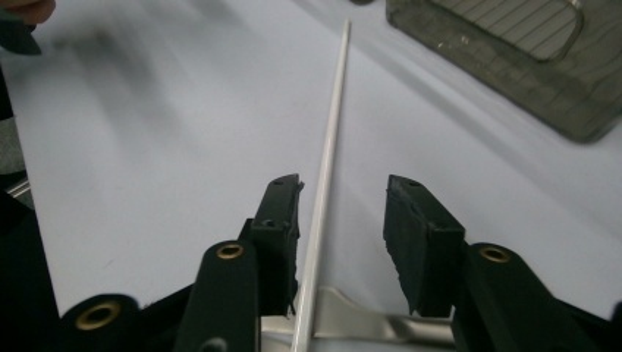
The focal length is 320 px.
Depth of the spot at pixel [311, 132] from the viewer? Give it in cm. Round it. 19 centimeters.
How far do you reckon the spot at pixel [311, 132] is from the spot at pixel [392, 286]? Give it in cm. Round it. 10 centimeters.
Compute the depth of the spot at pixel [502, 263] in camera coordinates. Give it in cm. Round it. 6 centimeters.
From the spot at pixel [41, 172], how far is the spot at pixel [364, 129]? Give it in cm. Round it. 22 centimeters.
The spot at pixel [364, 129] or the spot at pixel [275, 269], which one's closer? The spot at pixel [275, 269].
